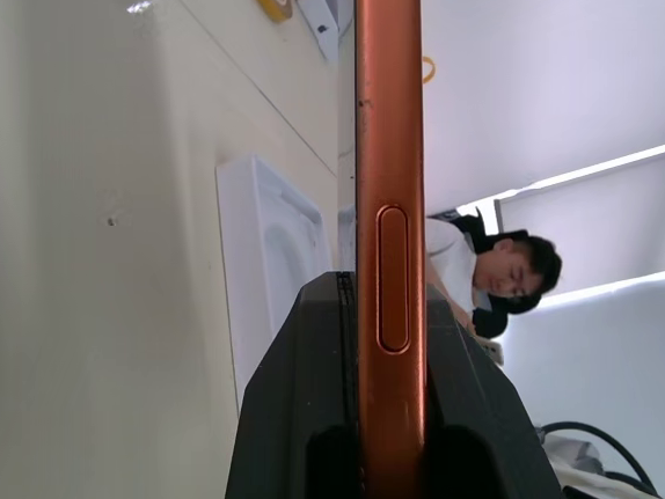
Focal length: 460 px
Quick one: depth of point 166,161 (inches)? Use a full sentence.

Along the camera's viewing axis, point 166,161 is 7.2 in out.

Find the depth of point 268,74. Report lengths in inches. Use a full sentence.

From the viewpoint of this photo, point 268,74 is 13.1 in away.

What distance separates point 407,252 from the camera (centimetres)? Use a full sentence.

The distance between the lens and point 407,252 is 6.3 cm.

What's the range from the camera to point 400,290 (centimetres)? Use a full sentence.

Along the camera's viewing axis, point 400,290 is 6.2 cm out.

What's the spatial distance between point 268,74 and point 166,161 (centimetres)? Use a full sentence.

The distance from point 268,74 to point 166,161 is 17.8 cm.

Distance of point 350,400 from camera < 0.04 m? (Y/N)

N

